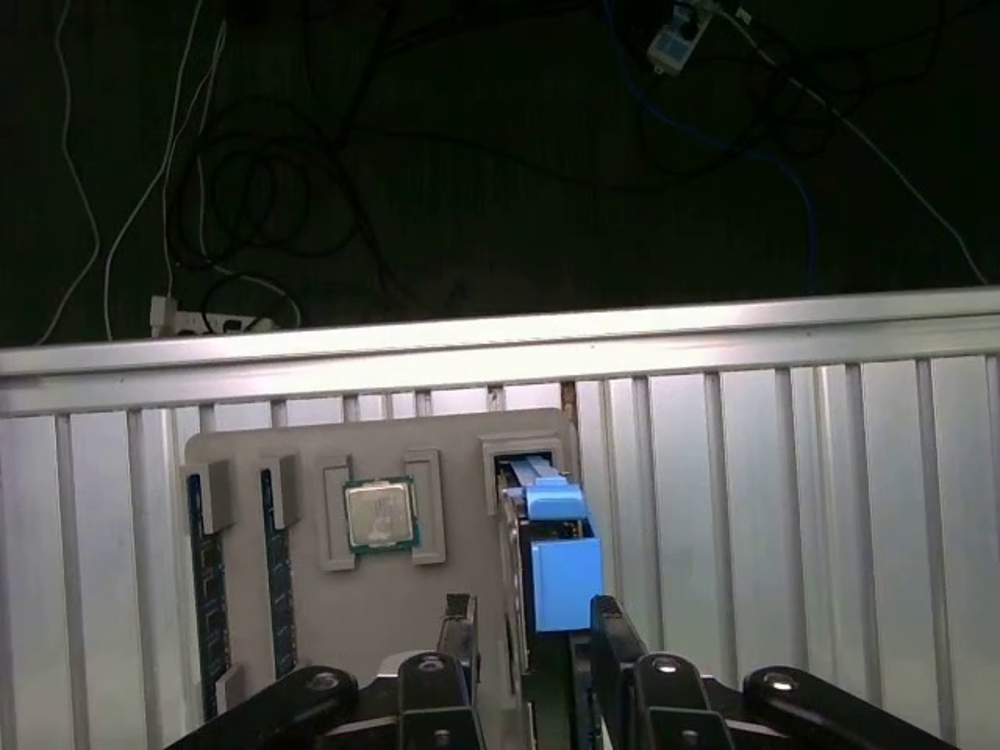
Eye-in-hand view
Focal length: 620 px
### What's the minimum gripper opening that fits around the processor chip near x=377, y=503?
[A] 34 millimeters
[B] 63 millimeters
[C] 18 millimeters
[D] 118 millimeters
A

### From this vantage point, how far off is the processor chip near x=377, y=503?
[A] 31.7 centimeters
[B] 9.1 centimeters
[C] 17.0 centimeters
A

